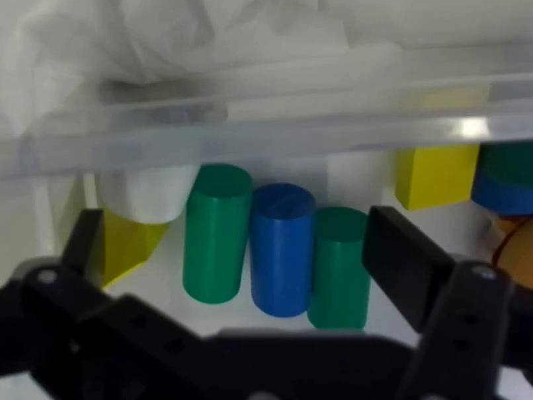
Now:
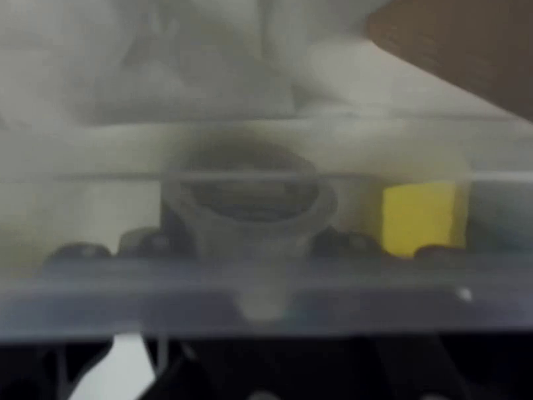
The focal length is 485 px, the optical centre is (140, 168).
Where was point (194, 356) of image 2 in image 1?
on the gripper
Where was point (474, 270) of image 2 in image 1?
on the gripper
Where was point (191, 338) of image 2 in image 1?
on the gripper
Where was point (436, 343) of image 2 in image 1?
on the gripper
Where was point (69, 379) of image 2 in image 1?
on the gripper
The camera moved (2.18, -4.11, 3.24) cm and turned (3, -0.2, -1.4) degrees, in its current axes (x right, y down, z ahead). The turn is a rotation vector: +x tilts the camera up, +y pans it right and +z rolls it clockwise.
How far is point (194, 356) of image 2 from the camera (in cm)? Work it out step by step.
Same point in image 1: it moves with the camera, so can't triangulate
Depth ≈ 8.2 cm
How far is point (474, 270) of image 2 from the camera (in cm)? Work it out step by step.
Same point in image 1: it moves with the camera, so can't triangulate
Depth ≈ 11.8 cm
